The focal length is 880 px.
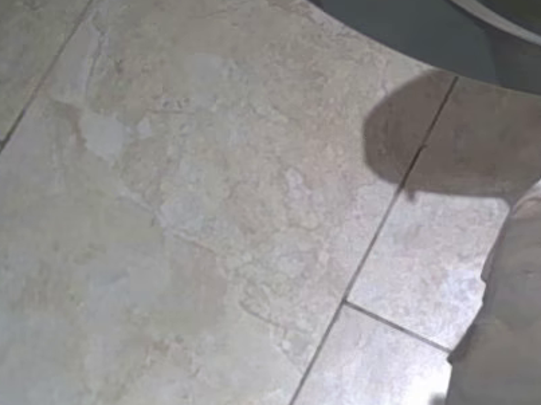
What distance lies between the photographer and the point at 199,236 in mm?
782

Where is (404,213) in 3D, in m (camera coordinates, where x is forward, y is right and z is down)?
(0.747, 0.115, 0.010)

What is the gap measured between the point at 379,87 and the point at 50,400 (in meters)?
0.380

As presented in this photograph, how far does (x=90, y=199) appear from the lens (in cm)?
81.2

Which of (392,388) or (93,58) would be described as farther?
(93,58)

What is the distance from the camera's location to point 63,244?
0.806 meters

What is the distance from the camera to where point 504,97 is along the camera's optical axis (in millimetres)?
756

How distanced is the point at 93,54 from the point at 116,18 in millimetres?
39

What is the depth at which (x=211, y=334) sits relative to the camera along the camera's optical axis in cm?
75.7

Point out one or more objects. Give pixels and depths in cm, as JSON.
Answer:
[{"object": "tiled floor", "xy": [108, 217], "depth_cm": 80.4}]

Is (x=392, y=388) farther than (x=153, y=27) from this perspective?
No

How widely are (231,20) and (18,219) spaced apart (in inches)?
9.90

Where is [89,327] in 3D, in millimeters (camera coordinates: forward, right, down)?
(782, -145, 107)

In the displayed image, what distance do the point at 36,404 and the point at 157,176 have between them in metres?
0.213

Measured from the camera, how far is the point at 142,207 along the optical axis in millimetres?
800

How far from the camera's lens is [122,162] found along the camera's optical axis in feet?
2.674

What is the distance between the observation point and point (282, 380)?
28.85 inches
